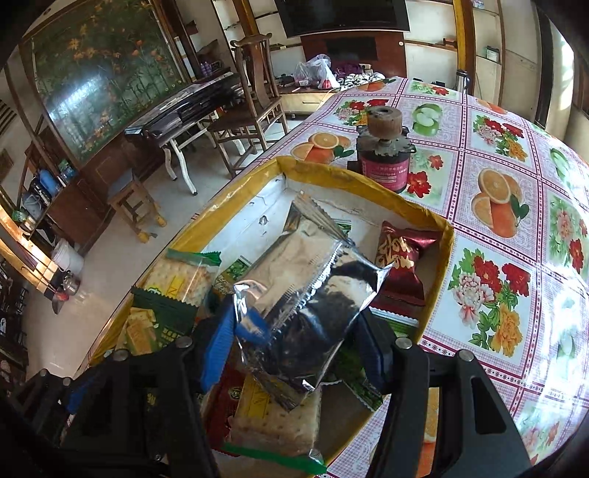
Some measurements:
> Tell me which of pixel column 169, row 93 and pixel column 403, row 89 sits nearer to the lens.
Pixel column 403, row 89
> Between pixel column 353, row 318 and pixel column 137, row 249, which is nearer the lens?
Pixel column 353, row 318
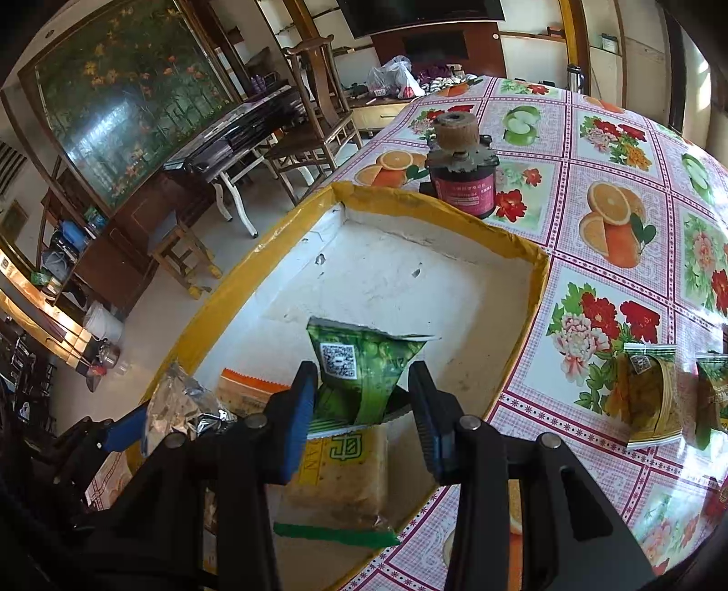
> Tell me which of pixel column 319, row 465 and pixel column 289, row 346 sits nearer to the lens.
Pixel column 319, row 465
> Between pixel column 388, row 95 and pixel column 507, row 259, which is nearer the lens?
Pixel column 507, row 259
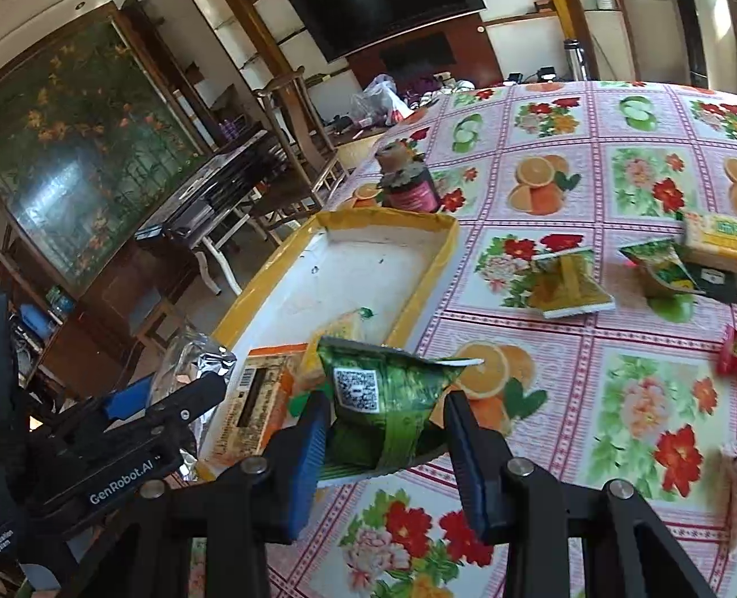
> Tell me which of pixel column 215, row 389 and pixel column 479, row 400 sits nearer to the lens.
Pixel column 215, row 389
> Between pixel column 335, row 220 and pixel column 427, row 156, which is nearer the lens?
Pixel column 335, row 220
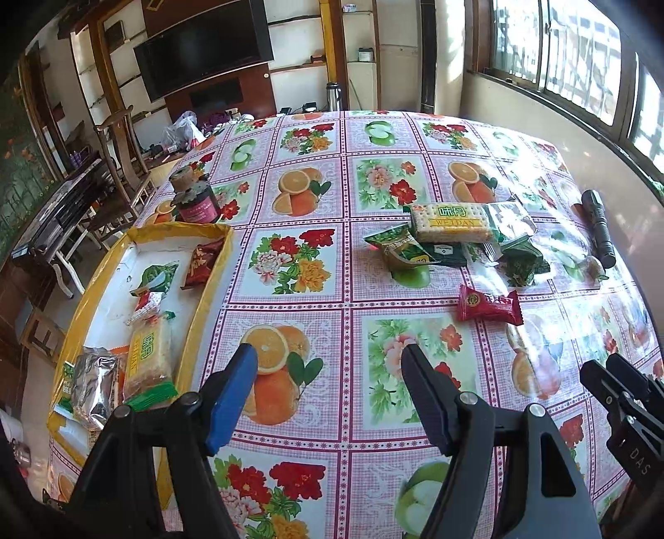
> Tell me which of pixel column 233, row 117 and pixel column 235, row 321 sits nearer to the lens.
Pixel column 235, row 321
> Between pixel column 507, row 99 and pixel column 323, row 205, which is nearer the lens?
Pixel column 323, row 205
